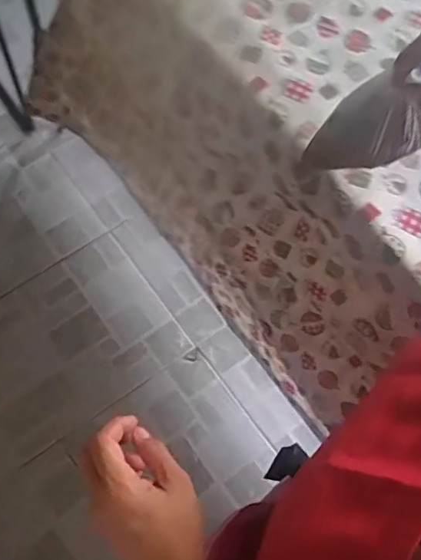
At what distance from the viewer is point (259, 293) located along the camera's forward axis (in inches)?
38.61

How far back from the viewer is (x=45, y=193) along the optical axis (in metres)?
1.529

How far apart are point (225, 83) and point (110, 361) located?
85.0cm

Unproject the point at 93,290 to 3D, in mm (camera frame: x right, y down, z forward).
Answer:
(-298, 27, 1446)

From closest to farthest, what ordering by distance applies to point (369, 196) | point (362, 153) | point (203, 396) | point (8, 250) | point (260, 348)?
point (362, 153)
point (369, 196)
point (260, 348)
point (203, 396)
point (8, 250)

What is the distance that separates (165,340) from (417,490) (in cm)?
116.2

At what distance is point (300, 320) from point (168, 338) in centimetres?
51.3

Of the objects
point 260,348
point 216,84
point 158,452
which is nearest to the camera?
point 158,452

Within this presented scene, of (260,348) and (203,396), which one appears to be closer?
(260,348)

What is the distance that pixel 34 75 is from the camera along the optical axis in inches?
54.24

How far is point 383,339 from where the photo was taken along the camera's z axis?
70.2 centimetres

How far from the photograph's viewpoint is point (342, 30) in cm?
77.0

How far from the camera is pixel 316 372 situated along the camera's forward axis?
951 millimetres

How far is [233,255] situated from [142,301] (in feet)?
1.620

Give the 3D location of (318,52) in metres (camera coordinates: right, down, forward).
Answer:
(0.135, -0.283, 0.744)

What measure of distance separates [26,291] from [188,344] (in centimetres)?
41.7

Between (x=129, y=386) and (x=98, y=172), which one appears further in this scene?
(x=98, y=172)

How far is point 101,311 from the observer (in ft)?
4.645

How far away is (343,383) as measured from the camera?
3.044 feet

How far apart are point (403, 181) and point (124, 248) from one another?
0.929m

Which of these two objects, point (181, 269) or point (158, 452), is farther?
point (181, 269)

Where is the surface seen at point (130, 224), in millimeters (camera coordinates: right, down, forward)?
(-211, -144, 1505)

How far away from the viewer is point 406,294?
64.4 centimetres
